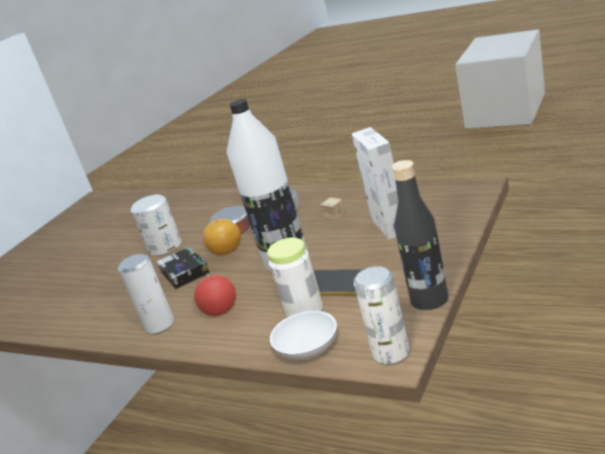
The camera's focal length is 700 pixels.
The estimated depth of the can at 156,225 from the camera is 1.4 meters.
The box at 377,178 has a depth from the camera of 1.2 meters.
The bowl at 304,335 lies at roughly 1.1 meters from the camera.
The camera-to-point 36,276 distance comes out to 1.5 meters.
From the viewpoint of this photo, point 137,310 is 1.2 meters away.
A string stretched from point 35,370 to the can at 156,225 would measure 0.6 meters.
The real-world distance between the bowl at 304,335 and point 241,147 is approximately 0.3 meters.
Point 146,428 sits 1.9 meters from the camera.
